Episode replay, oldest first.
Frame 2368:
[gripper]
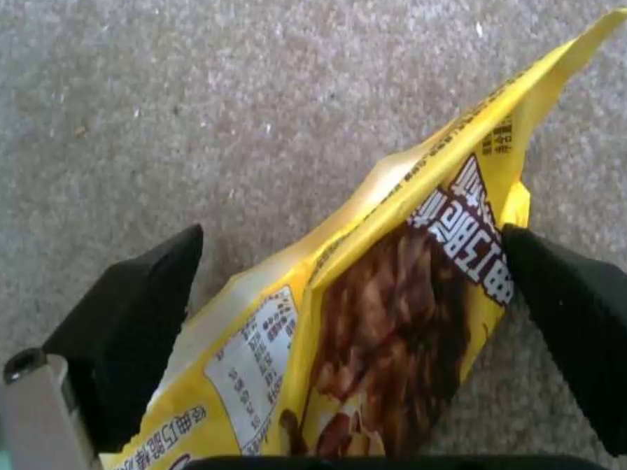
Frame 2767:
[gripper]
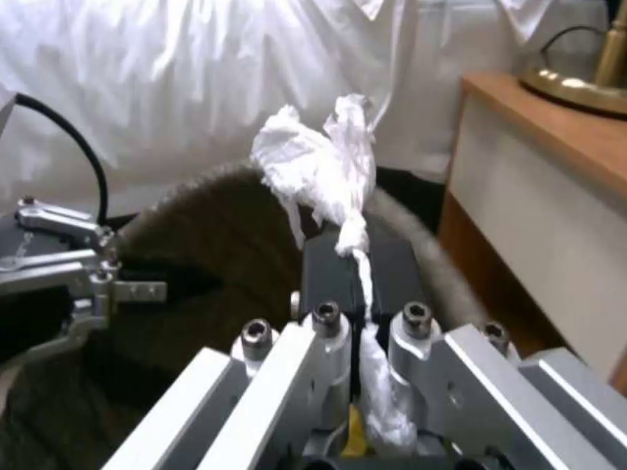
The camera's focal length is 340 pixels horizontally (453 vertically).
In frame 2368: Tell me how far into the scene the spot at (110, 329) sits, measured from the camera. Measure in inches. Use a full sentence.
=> Seen from the camera, the spot at (110, 329) lies at a depth of 2.9 inches.
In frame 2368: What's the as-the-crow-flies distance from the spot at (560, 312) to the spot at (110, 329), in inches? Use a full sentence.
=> The real-world distance between the spot at (560, 312) and the spot at (110, 329) is approximately 4.4 inches.
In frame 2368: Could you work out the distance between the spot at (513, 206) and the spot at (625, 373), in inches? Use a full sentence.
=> From the spot at (513, 206) to the spot at (625, 373) it is 2.4 inches.
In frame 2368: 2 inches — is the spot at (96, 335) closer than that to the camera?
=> No.
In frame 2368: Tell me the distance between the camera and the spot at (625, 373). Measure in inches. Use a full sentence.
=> In camera coordinates, the spot at (625, 373) has a depth of 2.8 inches.
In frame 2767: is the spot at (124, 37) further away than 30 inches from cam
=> No.
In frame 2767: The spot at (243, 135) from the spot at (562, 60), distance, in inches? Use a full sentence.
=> The Euclidean distance from the spot at (243, 135) to the spot at (562, 60) measures 20.6 inches.
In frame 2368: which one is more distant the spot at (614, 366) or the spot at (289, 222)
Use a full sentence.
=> Of the spot at (614, 366) and the spot at (289, 222), the one sitting further away is the spot at (289, 222).
